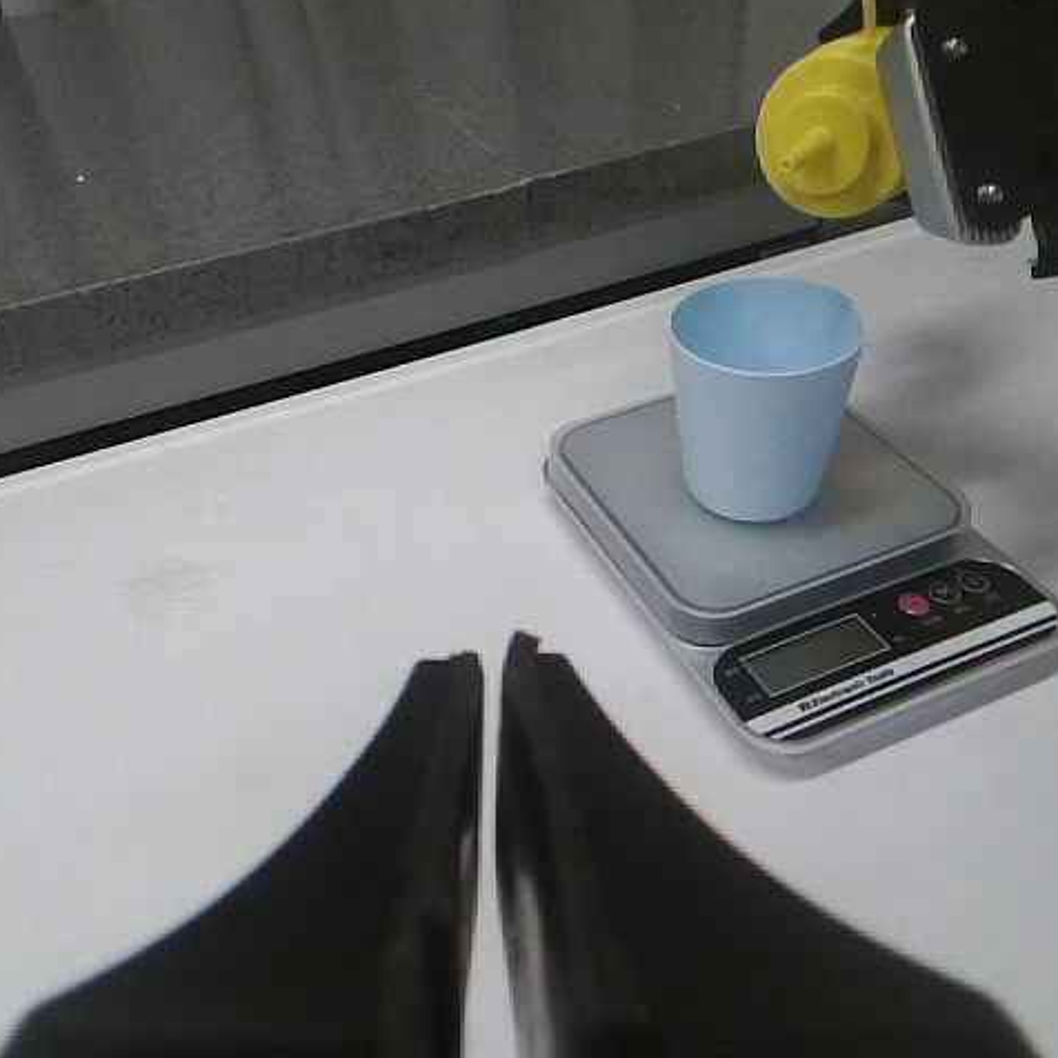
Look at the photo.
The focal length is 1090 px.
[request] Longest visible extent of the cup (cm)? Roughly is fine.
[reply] 10cm
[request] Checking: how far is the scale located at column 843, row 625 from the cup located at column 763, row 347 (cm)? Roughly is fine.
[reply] 12cm
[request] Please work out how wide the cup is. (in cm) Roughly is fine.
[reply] 6cm
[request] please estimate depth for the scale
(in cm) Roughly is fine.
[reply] 43cm
